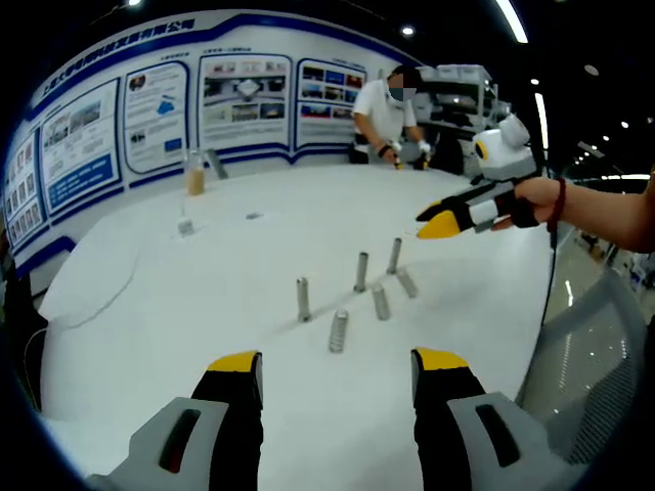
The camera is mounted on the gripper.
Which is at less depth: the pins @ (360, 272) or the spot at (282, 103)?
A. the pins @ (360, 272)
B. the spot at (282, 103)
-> A
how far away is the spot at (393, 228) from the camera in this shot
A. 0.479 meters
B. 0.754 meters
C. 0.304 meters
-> A
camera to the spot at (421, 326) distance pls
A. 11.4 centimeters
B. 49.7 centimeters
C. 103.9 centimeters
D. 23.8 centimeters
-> D
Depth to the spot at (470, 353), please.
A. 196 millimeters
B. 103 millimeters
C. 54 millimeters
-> A
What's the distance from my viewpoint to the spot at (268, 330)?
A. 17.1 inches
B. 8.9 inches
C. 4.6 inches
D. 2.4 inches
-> B
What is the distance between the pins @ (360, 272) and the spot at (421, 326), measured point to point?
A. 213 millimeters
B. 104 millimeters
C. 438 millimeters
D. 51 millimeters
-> B
